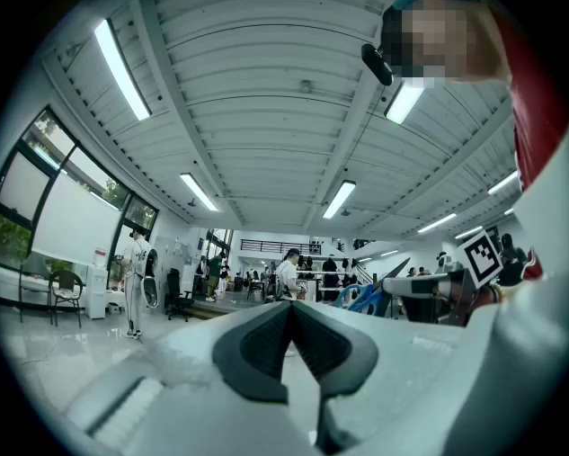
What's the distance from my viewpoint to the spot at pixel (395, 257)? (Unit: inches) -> 187.2
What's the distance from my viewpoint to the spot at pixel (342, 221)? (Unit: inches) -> 144.5
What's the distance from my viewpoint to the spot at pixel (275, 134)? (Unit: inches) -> 58.9
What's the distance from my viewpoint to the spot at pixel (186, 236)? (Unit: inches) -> 152.0
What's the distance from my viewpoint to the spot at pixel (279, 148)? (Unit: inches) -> 66.8
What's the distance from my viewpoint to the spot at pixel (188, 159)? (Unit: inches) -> 72.4
